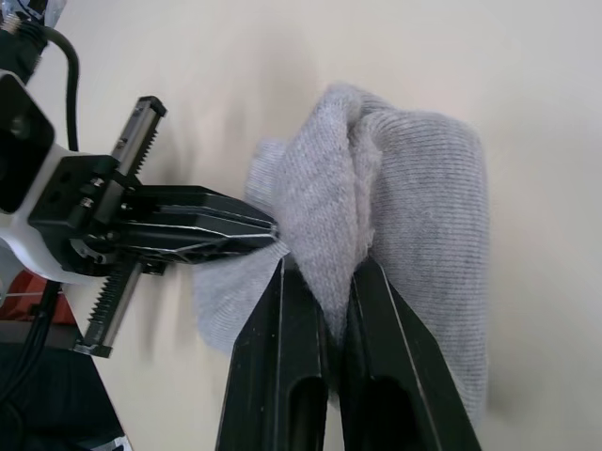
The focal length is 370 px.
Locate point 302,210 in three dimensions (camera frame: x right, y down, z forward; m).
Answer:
(0.000, -0.002, 0.072)

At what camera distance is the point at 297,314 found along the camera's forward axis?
63 millimetres

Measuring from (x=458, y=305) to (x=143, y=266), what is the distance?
0.152 m

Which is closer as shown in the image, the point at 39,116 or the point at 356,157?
the point at 356,157

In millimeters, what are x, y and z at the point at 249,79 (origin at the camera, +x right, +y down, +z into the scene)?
(-32, -87, 222)

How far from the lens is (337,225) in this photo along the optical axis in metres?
0.069

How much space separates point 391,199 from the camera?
0.308 ft

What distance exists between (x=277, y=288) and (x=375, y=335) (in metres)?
0.020

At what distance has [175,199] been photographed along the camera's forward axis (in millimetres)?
157

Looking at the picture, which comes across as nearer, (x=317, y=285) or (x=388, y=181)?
(x=317, y=285)

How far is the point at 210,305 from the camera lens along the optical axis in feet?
0.515

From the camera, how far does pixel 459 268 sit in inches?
3.41

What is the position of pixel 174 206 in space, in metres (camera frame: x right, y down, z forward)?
(-0.055, -0.007, 0.157)

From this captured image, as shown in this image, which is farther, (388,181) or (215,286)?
(215,286)

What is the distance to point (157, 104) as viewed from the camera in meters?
0.193

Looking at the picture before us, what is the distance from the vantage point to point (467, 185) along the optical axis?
0.088m

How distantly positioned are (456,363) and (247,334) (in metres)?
0.054

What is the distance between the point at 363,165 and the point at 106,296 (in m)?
0.141

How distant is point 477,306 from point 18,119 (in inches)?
6.65

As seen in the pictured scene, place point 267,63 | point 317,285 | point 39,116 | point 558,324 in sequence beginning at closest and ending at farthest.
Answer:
1. point 317,285
2. point 558,324
3. point 39,116
4. point 267,63

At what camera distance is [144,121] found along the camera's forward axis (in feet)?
0.613

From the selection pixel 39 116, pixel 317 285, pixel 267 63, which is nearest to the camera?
pixel 317 285

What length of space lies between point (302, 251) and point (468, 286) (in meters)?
0.044
